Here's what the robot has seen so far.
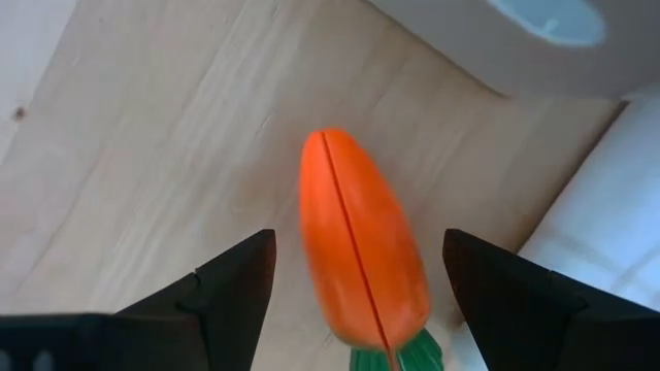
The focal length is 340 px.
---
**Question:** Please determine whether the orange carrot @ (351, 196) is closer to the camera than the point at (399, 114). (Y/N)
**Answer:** Y.

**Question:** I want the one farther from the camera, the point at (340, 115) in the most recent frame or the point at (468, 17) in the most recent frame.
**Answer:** The point at (340, 115) in the most recent frame.

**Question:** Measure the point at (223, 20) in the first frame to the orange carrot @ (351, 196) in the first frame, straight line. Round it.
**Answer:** Approximately 8 cm.

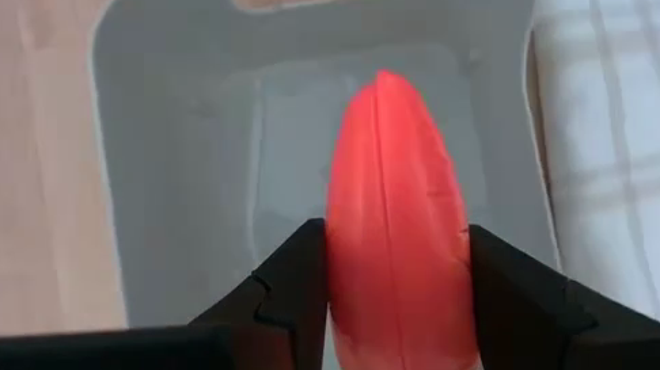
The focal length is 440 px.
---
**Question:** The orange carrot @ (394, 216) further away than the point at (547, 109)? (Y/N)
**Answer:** N.

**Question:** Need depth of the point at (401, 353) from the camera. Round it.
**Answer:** Approximately 9 cm.

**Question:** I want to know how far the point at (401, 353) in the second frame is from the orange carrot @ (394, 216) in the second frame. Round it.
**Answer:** Approximately 3 cm.

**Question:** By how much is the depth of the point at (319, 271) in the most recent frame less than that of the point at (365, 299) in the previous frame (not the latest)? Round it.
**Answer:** 2 cm.

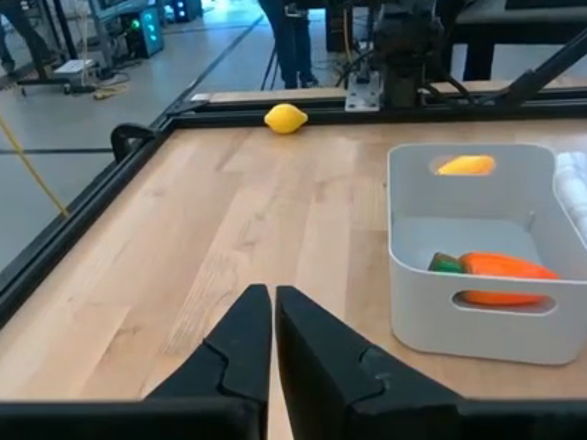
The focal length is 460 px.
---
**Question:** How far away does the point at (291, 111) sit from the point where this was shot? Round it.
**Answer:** Approximately 71 cm.

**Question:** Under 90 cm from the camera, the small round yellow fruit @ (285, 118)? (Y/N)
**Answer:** Y.

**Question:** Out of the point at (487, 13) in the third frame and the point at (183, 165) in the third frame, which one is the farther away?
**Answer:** The point at (487, 13) in the third frame.

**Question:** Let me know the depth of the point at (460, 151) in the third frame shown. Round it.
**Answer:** Approximately 46 cm.

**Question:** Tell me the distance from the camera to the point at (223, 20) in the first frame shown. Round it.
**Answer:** Approximately 12 cm.

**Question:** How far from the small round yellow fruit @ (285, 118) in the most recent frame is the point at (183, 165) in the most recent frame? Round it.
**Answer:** Approximately 17 cm.

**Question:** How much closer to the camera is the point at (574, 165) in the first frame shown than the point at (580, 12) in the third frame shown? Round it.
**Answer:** 78 cm.

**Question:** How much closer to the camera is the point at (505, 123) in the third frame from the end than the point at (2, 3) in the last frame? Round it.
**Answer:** 408 cm.

